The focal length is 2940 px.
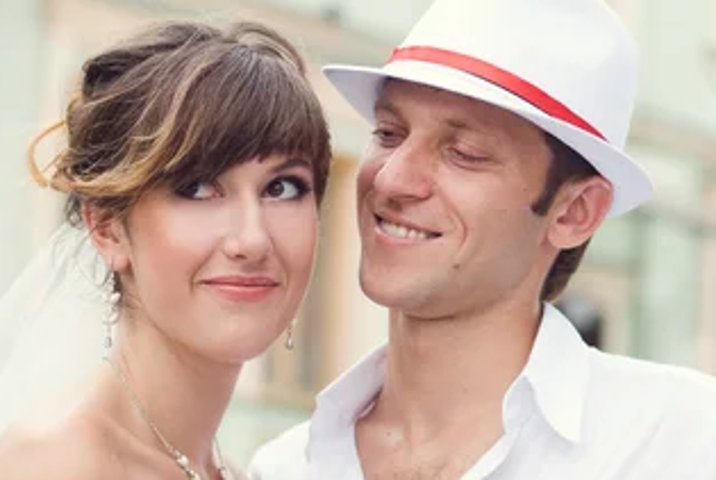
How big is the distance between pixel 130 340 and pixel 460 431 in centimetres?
57

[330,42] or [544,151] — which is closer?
[544,151]

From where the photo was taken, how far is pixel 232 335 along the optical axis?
14.9ft

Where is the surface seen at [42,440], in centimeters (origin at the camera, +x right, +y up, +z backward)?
(-47, -30, -433)

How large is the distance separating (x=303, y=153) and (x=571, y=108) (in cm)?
47

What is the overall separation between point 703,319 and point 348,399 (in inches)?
660

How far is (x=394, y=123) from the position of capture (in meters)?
4.91

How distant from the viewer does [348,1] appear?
18.8 meters

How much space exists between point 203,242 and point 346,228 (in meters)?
14.6

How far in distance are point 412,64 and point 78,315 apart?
0.73 m

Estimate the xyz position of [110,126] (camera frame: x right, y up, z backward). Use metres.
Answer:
(-0.39, 0.18, -4.62)

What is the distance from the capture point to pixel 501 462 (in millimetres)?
4712

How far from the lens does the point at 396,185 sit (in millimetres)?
4797

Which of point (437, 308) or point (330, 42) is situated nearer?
point (437, 308)

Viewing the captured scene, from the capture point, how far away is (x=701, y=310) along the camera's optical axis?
21.6 metres

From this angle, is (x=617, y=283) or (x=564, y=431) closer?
(x=564, y=431)

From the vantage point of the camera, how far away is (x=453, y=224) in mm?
4797

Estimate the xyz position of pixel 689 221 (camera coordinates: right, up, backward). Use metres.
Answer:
(2.43, 0.13, -21.48)

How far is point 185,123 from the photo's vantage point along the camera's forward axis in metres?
4.51

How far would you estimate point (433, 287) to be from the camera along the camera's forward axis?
4809mm

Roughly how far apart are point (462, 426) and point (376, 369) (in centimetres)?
27
